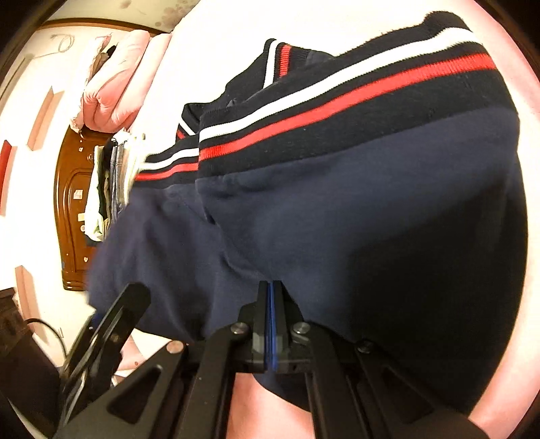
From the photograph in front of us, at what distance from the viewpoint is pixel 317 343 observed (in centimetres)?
7.0

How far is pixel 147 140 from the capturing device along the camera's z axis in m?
0.432

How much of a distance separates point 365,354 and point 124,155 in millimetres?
644

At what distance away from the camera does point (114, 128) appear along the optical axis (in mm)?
955

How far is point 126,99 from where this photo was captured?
0.768 metres

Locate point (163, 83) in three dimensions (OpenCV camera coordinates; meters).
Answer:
(-0.325, -0.458, 0.451)

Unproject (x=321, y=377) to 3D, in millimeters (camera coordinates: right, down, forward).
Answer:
(16, 44, 51)

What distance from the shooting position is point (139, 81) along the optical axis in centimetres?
74.7

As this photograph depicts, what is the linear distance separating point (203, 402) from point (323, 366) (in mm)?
39

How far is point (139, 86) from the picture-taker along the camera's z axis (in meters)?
0.759

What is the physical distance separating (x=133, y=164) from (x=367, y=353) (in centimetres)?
62.6

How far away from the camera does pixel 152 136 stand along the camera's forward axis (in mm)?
402

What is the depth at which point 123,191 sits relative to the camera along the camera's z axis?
44.9cm

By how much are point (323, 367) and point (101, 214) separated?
592 millimetres
